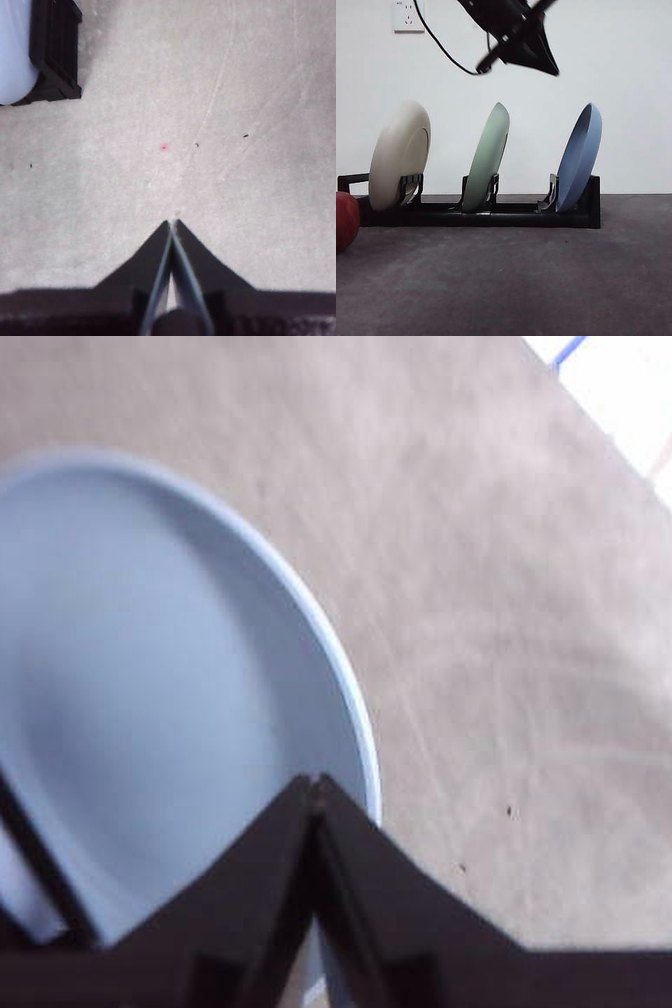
the blue plate at x=128, y=659 vs the spot at x=383, y=491 closest:
The blue plate at x=128, y=659.
the spot at x=197, y=439 vs the spot at x=108, y=524 closest:
The spot at x=108, y=524.
the spot at x=474, y=812 vs the spot at x=129, y=889 closest:
The spot at x=129, y=889.
the spot at x=411, y=816 vs the spot at x=209, y=354 closest:
The spot at x=411, y=816.
3D dist the spot at x=474, y=812 to the blue plate at x=128, y=659:
26 cm.
est. distance the spot at x=197, y=439 to the spot at x=383, y=491:
14 cm.
